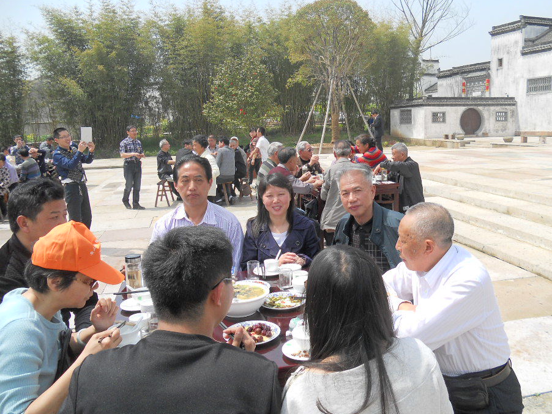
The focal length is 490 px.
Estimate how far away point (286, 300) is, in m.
2.12
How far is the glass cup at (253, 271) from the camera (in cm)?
254.8
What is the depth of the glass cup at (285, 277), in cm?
239.9
